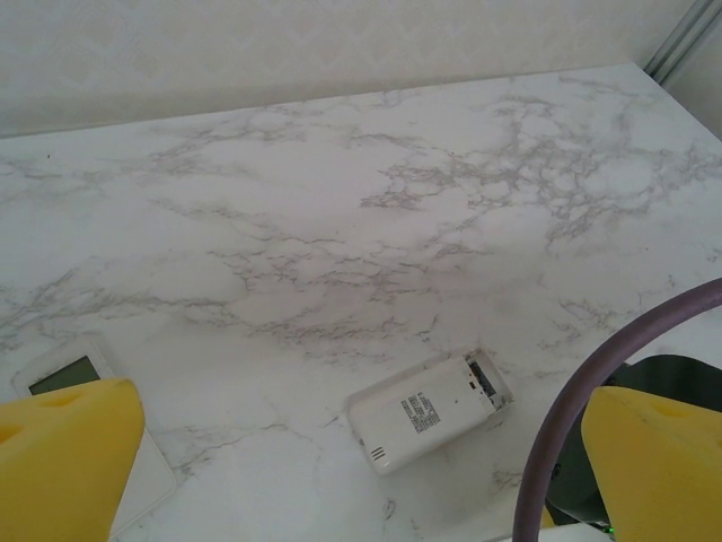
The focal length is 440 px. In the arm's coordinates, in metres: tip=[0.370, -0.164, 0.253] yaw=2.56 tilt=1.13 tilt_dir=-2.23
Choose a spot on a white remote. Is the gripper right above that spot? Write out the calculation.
White remote: at (429, 408)
Where the gripper would land: (303, 517)
Error right in the image ≈ 0.085 m
Error up in the image ≈ 0.073 m
Image right, in the arm's axes = (cos(yaw), sin(yaw)) = (cos(2.56), sin(2.56)) = (-0.836, 0.549)
Image up, in the arm's axes = (-sin(yaw), cos(yaw)) = (-0.549, -0.836)
Move = error right × image right + error up × image up = 0.085 × (-0.836, 0.549) + 0.073 × (-0.549, -0.836) = (-0.111, -0.014) m
Goal = tip + move = (0.370, -0.164) + (-0.111, -0.014) = (0.259, -0.178) m
Distance to move = √((-0.111)² + (-0.014)²) = 0.112 m
Lined up (within 0.02 m)? 0.112 ≥ 0.02, so no
